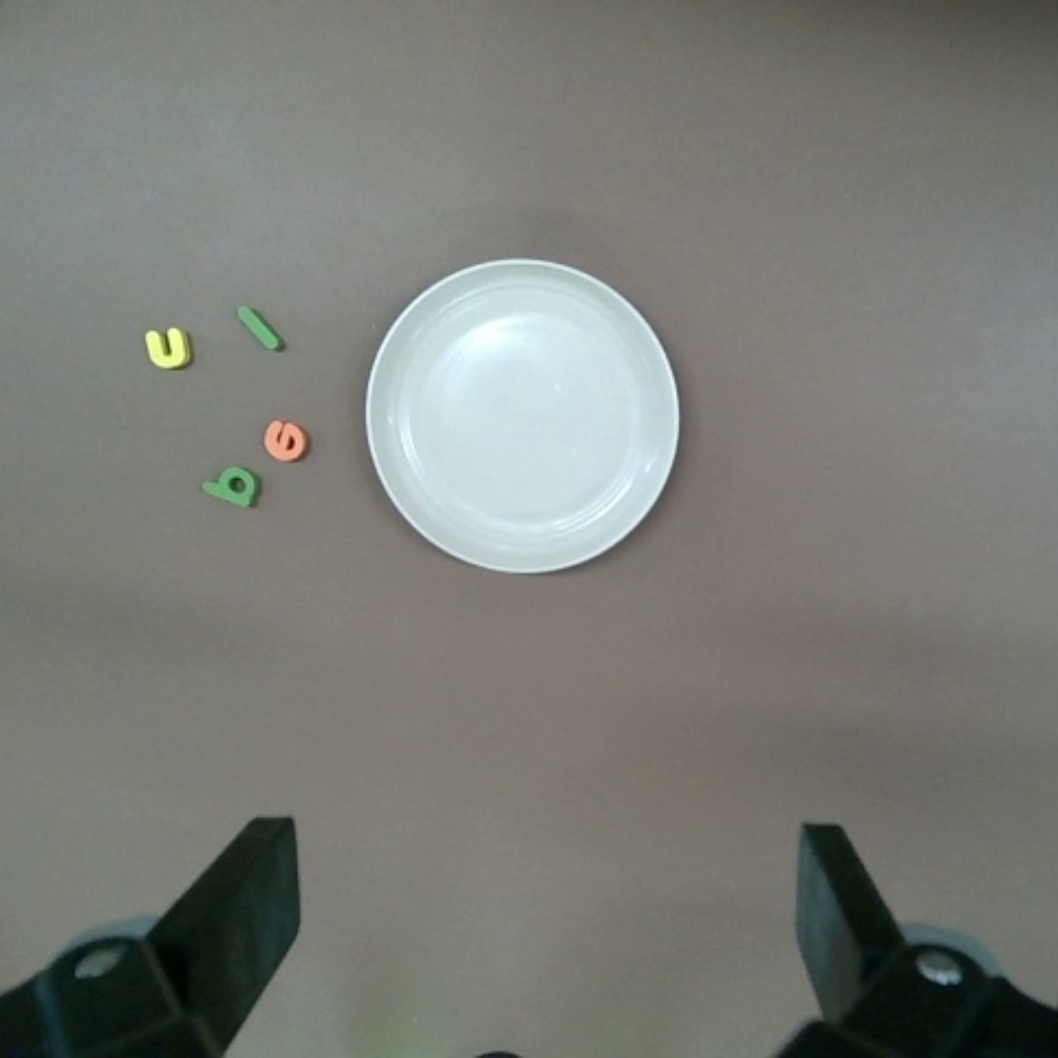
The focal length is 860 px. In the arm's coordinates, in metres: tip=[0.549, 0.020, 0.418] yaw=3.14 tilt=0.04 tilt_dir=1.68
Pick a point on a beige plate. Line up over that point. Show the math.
Beige plate: pixel (523, 419)
Spot straight below the gripper: (586, 526)
Error right in the picture ≈ -0.040 m
Error up in the picture ≈ 0.071 m
Picture right, in the arm's axes = (cos(yaw), sin(yaw)) = (cos(3.14), sin(3.14)) = (-1.000, 0.002)
Picture up, in the arm's axes = (-sin(yaw), cos(yaw)) = (-0.002, -1.000)
Move = error right · picture right + error up · picture up = -0.040 · (-1.000, 0.002) + 0.071 · (-0.002, -1.000) = (0.040, -0.071) m
New position = tip + move = (0.549, 0.020) + (0.040, -0.071) = (0.589, -0.051) m
Length of the move = √(0.040² + (-0.071)²) = 0.081 m
Lined up before the move (within 0.02 m)? 0.081 ≥ 0.02, so no
